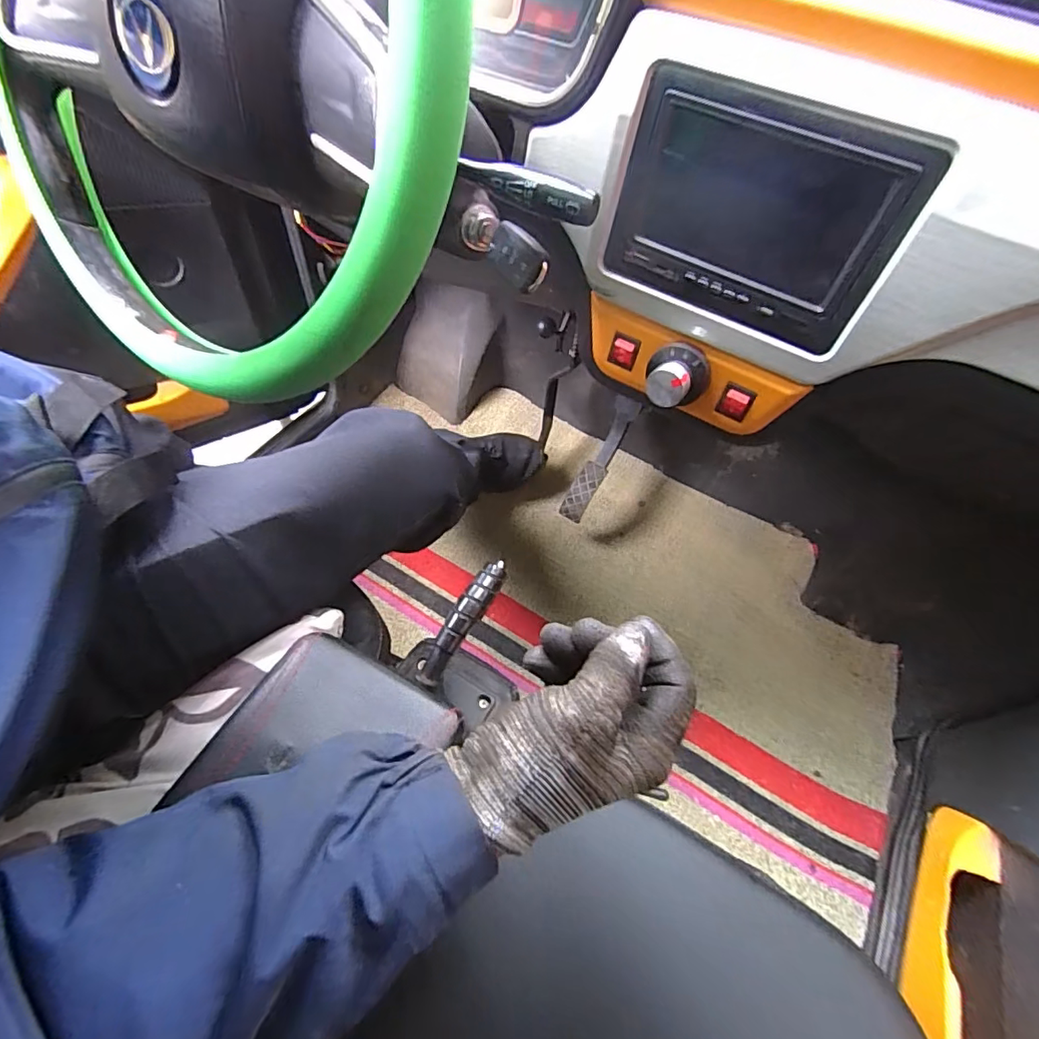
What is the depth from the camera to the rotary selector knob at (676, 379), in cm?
46.7
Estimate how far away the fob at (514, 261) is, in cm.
39.7
